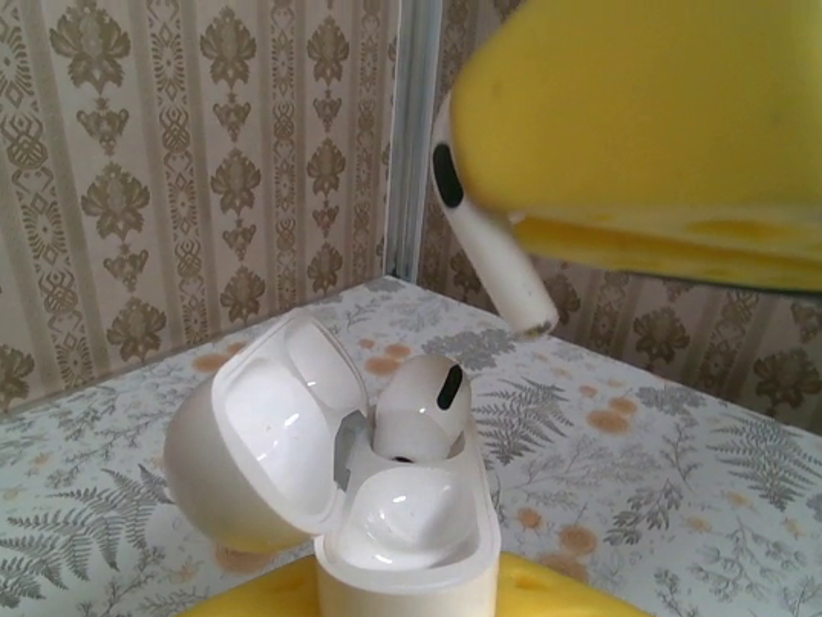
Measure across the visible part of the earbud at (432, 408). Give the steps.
Real size ≈ 1.5 cm
Edges: (377, 408), (470, 408)
Size in the image = 470 - 377 = 93 px
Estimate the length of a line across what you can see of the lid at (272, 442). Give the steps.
Real size ≈ 2.1 cm
Edges: (214, 375), (335, 513)
Size in the image = √((335 - 214)² + (513 - 375)²) = 184 px
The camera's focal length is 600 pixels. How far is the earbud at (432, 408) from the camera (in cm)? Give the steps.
Distance = focal length · real size / size in the image = 600 · 1.5 / 93 = 9.7 cm
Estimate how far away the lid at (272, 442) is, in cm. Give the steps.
Distance = focal length · real size / size in the image = 600 · 2.1 / 184 = 6.8 cm
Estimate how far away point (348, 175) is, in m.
0.802
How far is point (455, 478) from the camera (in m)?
0.080
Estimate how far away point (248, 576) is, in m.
0.396
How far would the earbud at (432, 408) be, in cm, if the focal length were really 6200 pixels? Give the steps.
Distance = focal length · real size / size in the image = 6200 · 1.5 / 93 = 100.0 cm
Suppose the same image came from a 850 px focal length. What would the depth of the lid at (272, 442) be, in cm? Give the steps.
Distance = focal length · real size / size in the image = 850 · 2.1 / 184 = 9.7 cm
